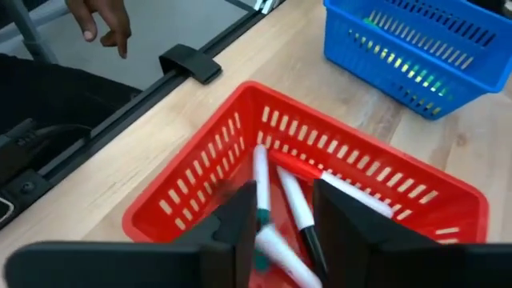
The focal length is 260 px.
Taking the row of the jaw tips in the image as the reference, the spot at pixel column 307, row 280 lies below it.
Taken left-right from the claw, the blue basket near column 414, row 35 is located 162 mm right.
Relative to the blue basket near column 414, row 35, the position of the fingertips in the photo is lower.
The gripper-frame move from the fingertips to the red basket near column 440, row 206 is 96 mm right, 30 mm down and 31 mm forward.
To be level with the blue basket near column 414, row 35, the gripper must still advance 210 mm.
